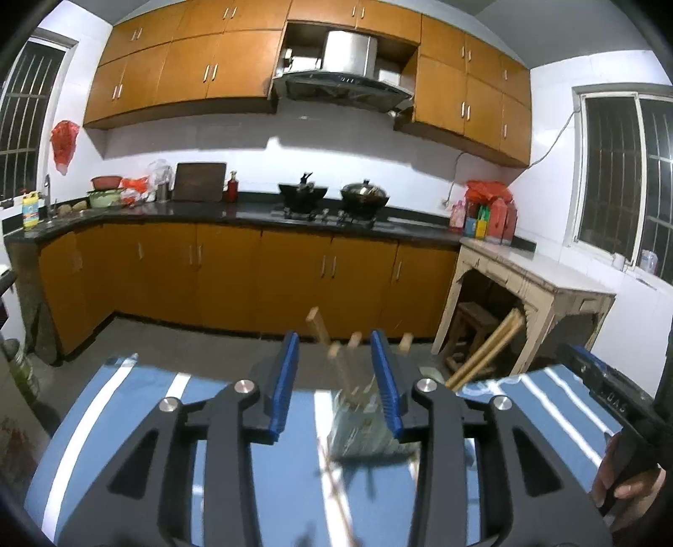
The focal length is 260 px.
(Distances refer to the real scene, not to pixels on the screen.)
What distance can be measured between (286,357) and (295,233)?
130.5cm

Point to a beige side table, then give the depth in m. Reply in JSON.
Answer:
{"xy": [526, 286], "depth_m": 0.887}

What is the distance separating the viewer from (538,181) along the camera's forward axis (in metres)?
1.50

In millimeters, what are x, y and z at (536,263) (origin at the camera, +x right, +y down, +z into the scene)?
(1063, -58, 1068)

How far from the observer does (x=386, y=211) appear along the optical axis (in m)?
1.95

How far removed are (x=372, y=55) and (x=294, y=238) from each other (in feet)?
4.46

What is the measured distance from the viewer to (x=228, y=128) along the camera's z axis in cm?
159.6

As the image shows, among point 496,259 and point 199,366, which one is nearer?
point 496,259

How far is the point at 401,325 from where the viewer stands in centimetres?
166.4

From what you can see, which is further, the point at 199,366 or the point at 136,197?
the point at 136,197

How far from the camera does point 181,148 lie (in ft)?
5.19

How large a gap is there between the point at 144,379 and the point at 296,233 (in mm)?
1102

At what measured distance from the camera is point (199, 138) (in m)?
1.58

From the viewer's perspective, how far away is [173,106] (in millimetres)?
1225

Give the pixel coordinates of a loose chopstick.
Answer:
(341, 509)

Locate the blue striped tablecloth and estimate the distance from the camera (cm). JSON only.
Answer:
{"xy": [139, 404], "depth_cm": 30.2}

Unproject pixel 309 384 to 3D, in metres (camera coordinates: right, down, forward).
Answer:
(-0.136, 0.577, 1.262)

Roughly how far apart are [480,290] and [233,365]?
1640 millimetres

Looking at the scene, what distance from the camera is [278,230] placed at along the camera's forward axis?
1346mm

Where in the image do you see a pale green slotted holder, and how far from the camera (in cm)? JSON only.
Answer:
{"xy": [362, 429], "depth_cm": 26.5}
